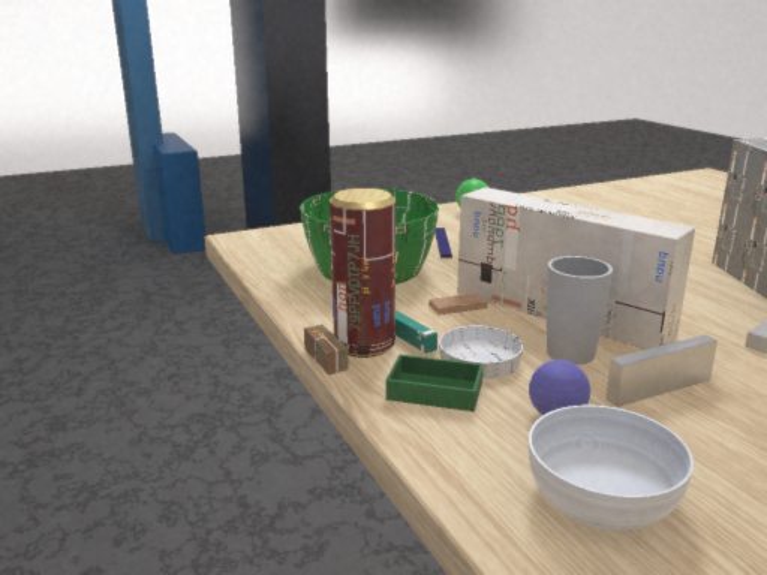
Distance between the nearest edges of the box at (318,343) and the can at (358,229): 0.5 cm
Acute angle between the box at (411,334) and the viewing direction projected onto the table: 35°
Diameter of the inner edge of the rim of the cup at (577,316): 4.5 cm
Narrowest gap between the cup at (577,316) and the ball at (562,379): 6.0 cm
